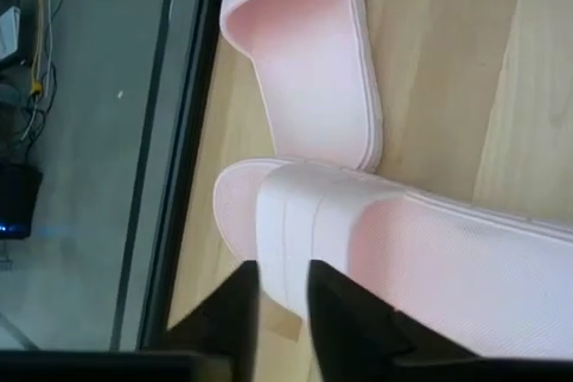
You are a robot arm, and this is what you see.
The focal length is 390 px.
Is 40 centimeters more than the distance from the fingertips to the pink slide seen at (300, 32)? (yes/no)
Yes
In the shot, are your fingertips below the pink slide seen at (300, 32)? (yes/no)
Yes
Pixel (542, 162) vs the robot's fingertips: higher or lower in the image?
Higher
